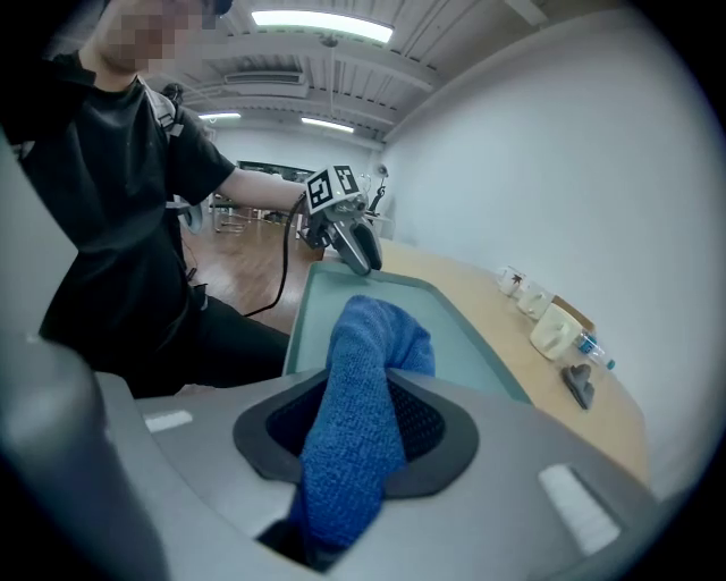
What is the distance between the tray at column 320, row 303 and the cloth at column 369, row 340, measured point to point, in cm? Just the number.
11.7
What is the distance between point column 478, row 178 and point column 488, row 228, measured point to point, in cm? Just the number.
49.4
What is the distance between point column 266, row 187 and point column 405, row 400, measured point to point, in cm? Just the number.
42.9
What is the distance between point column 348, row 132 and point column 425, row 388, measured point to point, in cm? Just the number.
540.4
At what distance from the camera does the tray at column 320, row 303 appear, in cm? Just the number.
20.8
